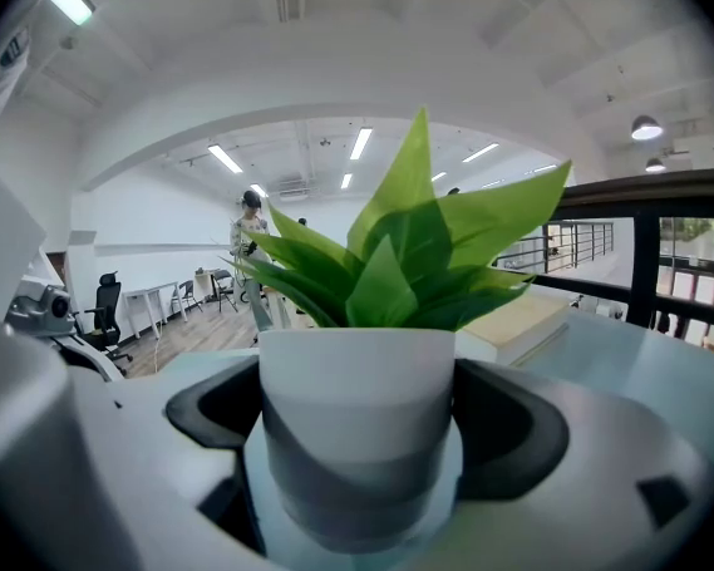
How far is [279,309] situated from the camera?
41.19 inches

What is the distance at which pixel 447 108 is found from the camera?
1373 mm

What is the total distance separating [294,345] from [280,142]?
4591 millimetres

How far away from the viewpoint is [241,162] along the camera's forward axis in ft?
11.511

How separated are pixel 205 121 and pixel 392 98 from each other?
168.9cm

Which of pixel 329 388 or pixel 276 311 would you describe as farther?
pixel 276 311

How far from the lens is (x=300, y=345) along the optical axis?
60 millimetres

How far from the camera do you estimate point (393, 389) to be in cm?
5.8

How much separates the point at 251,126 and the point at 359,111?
3.248 ft

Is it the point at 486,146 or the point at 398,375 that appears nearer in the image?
the point at 398,375

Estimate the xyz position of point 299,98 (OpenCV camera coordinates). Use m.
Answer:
(-0.486, -1.537, 1.100)

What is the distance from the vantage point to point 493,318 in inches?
9.05

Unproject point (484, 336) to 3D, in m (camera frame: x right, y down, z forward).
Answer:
(0.150, 0.063, 0.196)

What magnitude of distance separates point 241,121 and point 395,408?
204.5cm

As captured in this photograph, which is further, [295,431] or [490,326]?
[490,326]

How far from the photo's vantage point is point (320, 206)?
608.9 cm

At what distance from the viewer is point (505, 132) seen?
155.7 cm

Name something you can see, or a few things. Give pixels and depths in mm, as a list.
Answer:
- pot [357,429]: 58 mm
